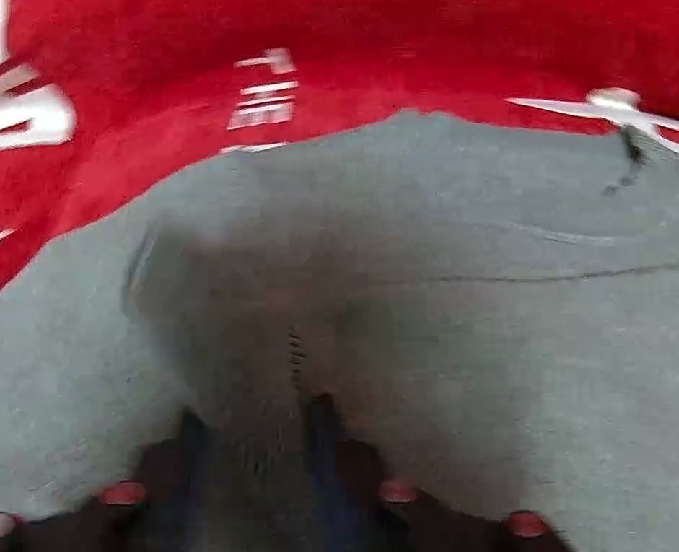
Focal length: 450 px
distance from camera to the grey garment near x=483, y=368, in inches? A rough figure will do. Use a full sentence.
From where the picture was taken, the grey garment near x=483, y=368 is about 6 in away.
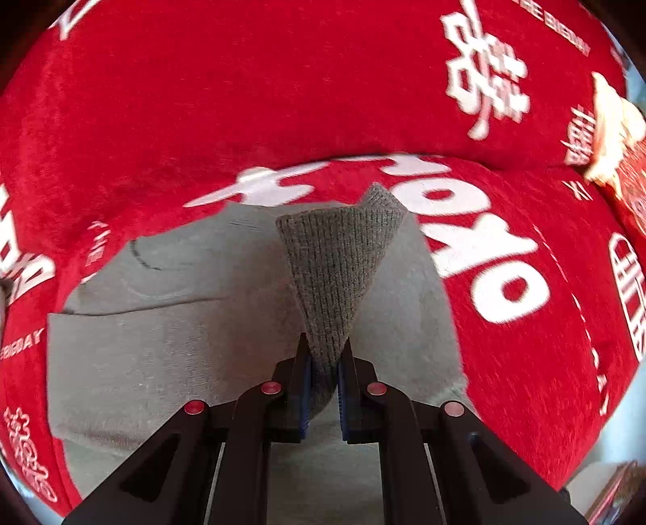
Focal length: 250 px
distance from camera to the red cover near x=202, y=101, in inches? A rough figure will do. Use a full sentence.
From where the picture was taken, the red cover near x=202, y=101 is about 6 in away.
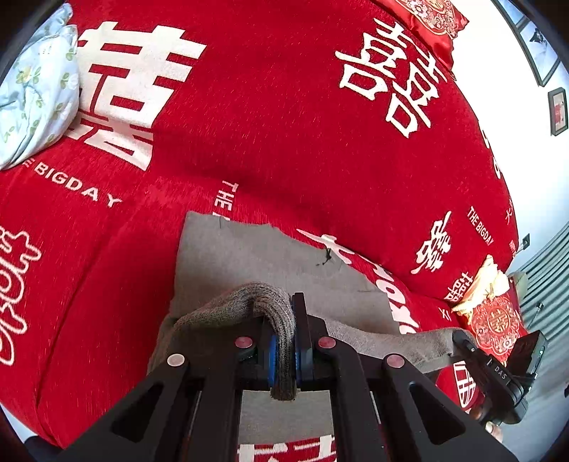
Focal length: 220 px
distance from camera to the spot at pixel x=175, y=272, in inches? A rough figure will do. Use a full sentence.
From where the picture was taken, the spot at pixel x=175, y=272 is about 9 in away.
